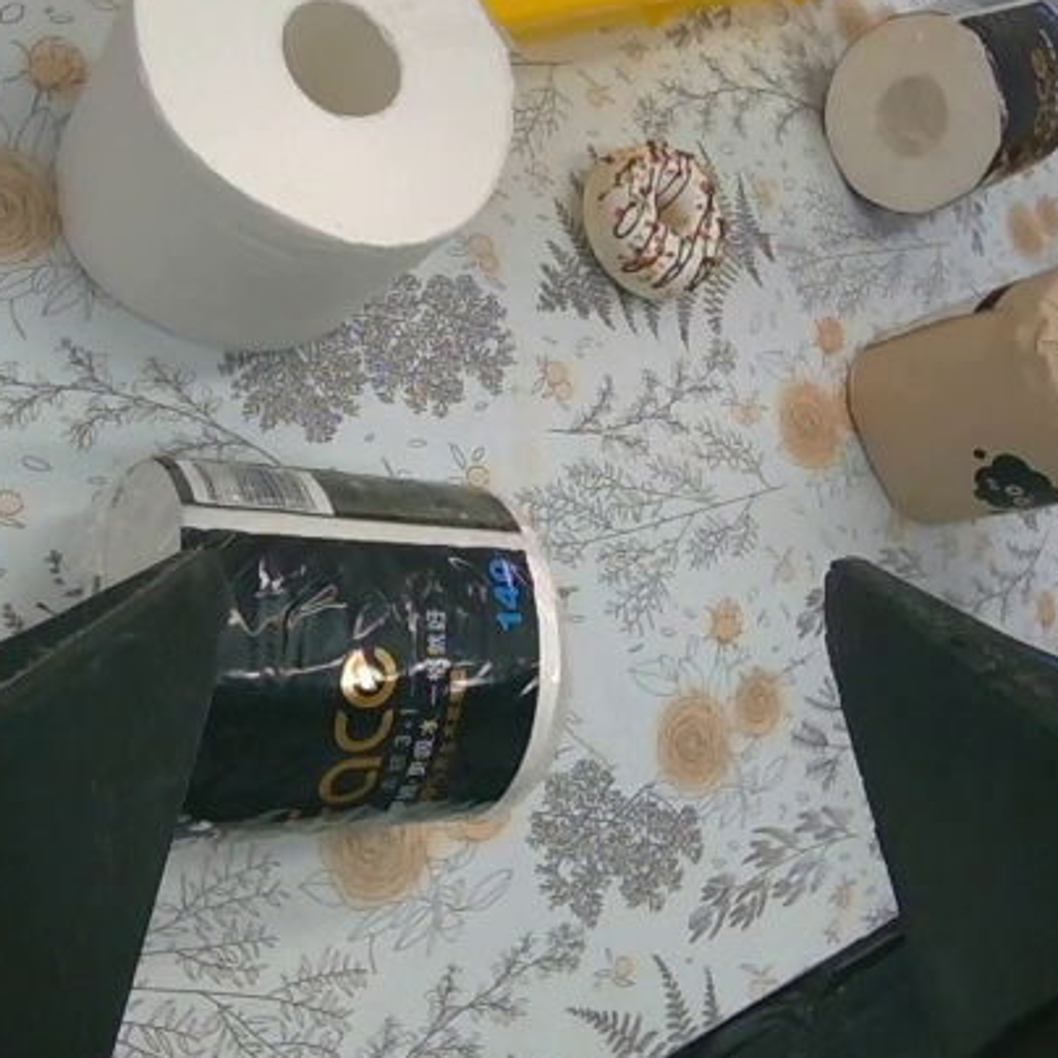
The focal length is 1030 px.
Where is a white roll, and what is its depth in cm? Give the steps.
Position in the image: (278, 103)
Endpoints: (105, 42), (479, 208)
Apparent size = sqrt((479 - 105)^2 + (208 - 42)^2) = 409 px
Actual size: about 10.4 cm
Distance = focal length * actual size / apparent size = 1030 * 10.4 / 409 = 26.2 cm
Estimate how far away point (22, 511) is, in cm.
30.1
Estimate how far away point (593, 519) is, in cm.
42.0
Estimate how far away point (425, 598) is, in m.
0.26
